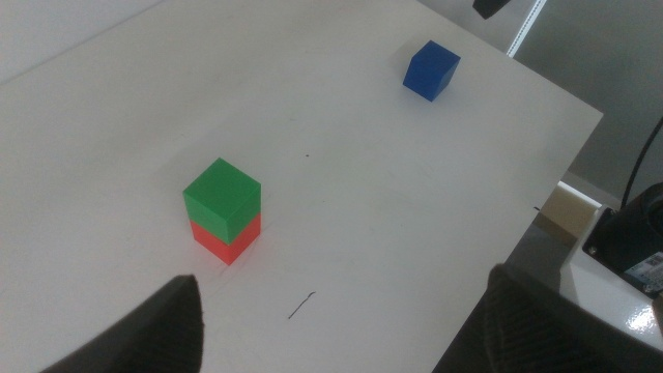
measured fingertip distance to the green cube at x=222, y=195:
321 mm.
